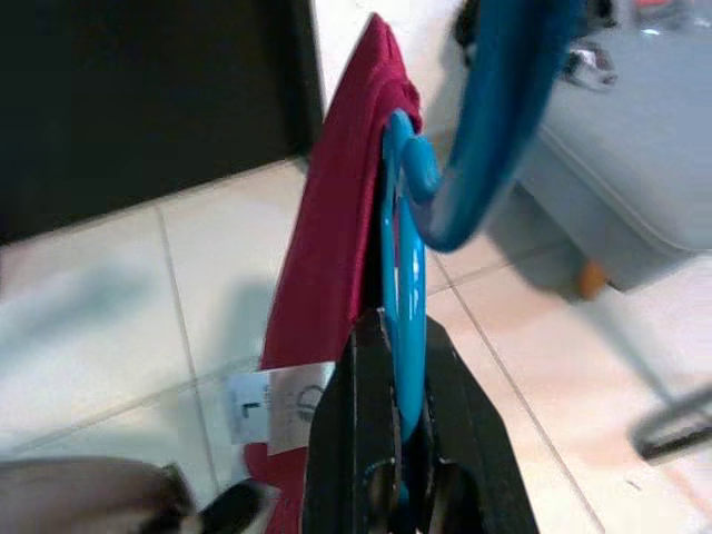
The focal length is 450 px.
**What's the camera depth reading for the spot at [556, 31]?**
roughly 5.4 centimetres

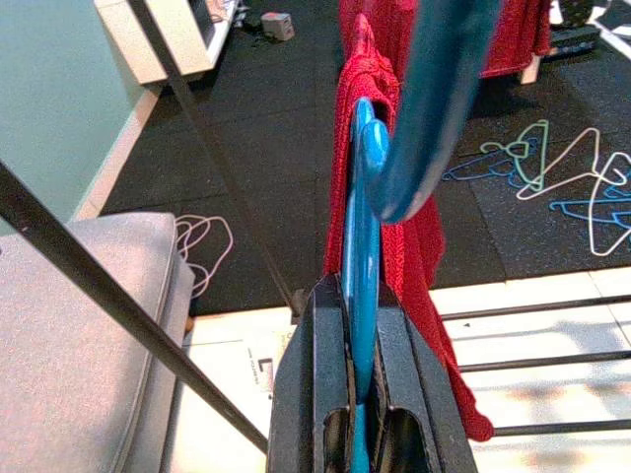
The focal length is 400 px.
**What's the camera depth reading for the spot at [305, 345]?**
roughly 7.8 centimetres

